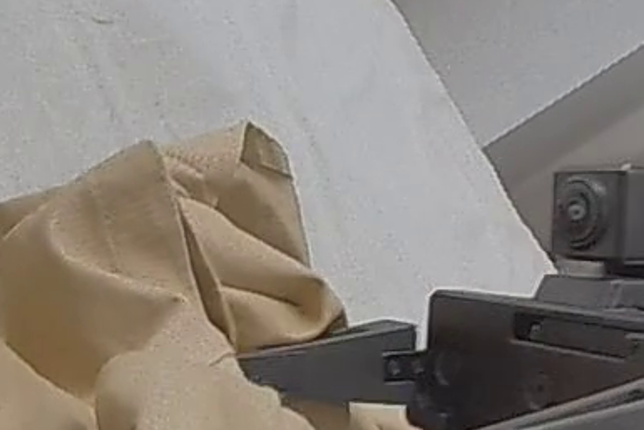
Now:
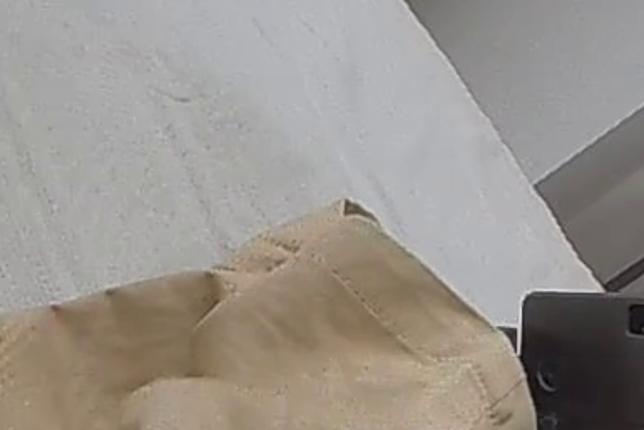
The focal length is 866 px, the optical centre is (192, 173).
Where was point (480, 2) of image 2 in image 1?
out of view
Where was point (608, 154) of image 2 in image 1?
[558, 121]
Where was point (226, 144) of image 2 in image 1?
[146, 69]
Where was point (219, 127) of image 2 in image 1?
[141, 53]
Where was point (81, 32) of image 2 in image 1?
out of view
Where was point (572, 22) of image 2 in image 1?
out of view
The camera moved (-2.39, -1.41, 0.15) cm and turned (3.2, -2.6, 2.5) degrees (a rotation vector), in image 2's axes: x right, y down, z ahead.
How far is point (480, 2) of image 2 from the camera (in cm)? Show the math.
In image 1: out of view, so can't triangulate
Estimated depth ~ 205.0 cm
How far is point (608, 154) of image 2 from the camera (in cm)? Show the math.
In image 1: (558, 121)
Lens distortion: too large to triangulate
Estimated depth ~ 204.9 cm
